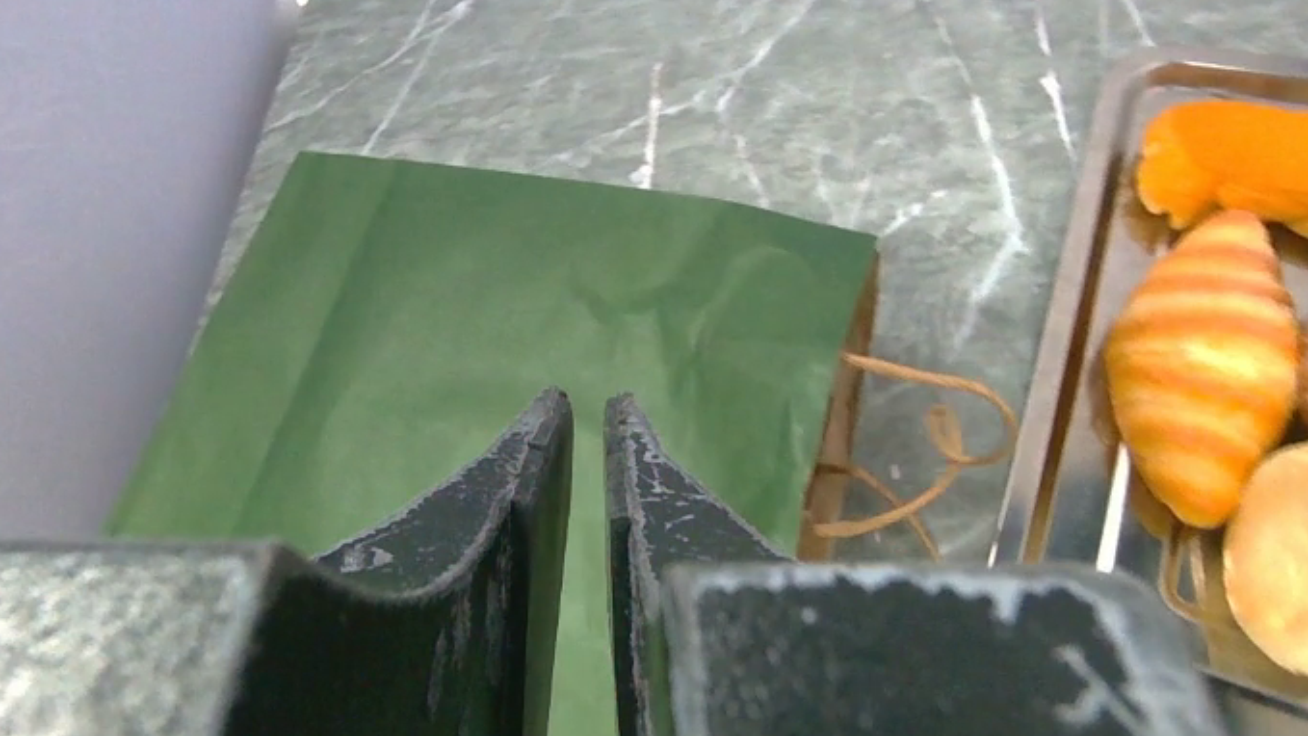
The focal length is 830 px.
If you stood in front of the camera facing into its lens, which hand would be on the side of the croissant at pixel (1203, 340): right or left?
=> left
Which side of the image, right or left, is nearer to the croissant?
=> right
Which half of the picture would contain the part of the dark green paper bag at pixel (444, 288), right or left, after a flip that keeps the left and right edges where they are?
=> left
